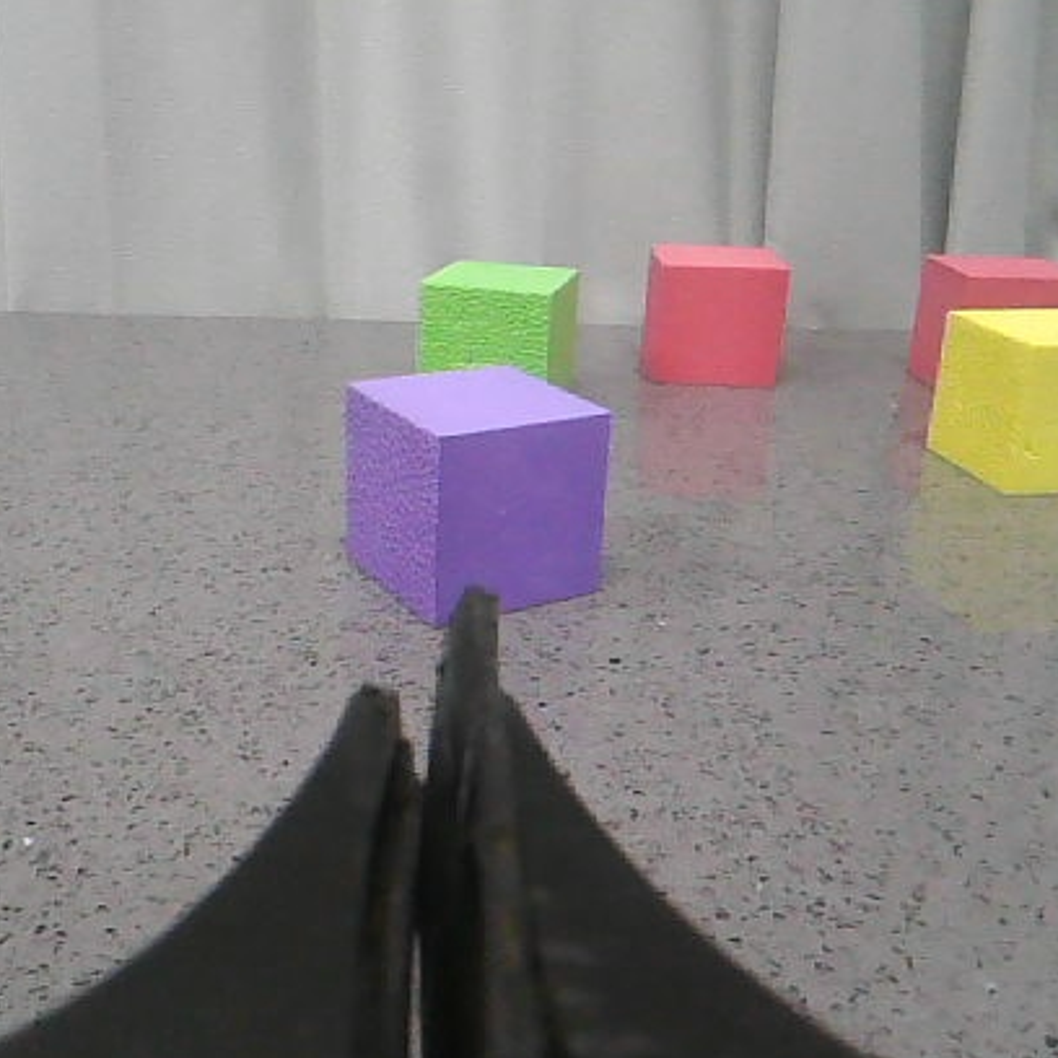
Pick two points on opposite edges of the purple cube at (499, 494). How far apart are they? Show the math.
True size ≈ 8.2 cm
Edge pixels: (347, 497), (604, 492)
Size in the image = √((604 - 347)² + (497 - 492)²) = 257 px
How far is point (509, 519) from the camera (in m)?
0.372
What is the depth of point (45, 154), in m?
0.723
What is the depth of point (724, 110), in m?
0.730
